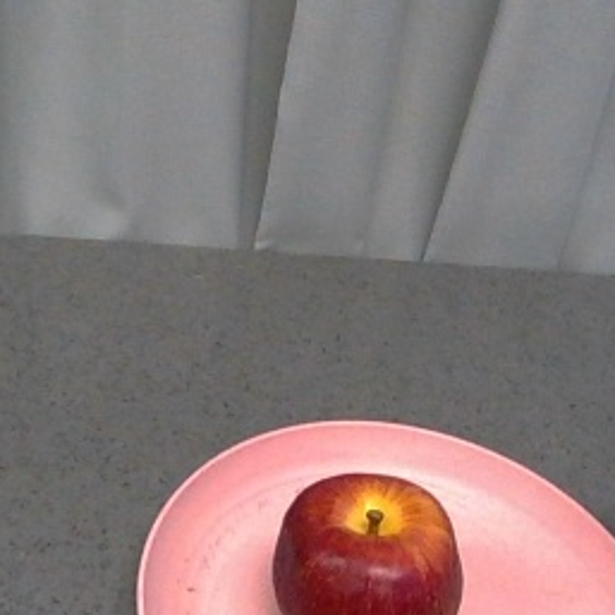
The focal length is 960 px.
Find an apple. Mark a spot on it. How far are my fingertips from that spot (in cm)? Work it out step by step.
Where the fingertips would meet: pixel (277, 494), depth ≈ 10.2 cm
Apple: pixel (364, 558), depth ≈ 36.2 cm
Ahead = object depth - fingertip depth = 36.2 - 10.2 = 26.0 cm
Right of the fingertips ≈ 6.0 cm
Down from the fingertips ≈ 7.2 cm
Straight-line distance = √(ahead² + right² + down²) = √(26.0² + 6.0² + 7.2²) = 27.6 cm
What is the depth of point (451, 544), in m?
0.38
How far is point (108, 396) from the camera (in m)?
0.56
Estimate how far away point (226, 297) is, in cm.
66.4
